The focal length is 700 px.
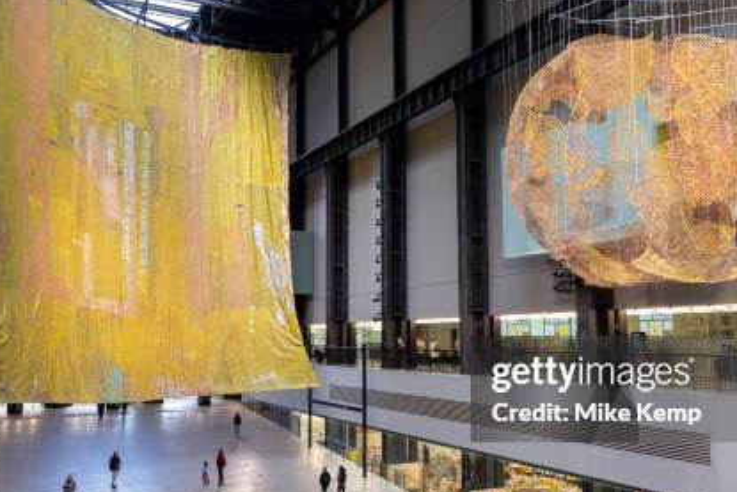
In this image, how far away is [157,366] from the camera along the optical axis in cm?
1513

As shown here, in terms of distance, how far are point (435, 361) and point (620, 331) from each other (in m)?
6.55

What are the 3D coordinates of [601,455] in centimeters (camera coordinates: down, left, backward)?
(461, -511, -1529)

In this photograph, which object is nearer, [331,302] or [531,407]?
[531,407]

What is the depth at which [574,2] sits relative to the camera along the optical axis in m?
19.0

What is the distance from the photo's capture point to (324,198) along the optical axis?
3708cm

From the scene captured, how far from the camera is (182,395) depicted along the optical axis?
1502 centimetres

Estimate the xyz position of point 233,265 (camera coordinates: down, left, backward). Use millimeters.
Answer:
(476, 3242, -16921)

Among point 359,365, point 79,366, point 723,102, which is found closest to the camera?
point 723,102

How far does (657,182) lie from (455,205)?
57.6ft

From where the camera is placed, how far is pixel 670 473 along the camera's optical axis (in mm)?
13585

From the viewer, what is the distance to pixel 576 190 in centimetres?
959

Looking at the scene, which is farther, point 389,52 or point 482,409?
point 389,52

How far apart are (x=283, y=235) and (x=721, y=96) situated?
12006 mm

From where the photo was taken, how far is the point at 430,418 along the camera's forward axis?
21920 millimetres

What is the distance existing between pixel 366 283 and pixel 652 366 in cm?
1879

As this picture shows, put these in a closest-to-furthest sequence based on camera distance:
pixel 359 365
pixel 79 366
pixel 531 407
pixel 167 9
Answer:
pixel 79 366 → pixel 531 407 → pixel 359 365 → pixel 167 9

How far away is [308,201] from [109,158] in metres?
24.6

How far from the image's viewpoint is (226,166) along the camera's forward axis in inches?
672

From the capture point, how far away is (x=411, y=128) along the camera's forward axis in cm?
2916

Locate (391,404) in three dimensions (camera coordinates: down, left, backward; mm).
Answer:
(5506, -805, -24316)

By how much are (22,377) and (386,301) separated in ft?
56.9
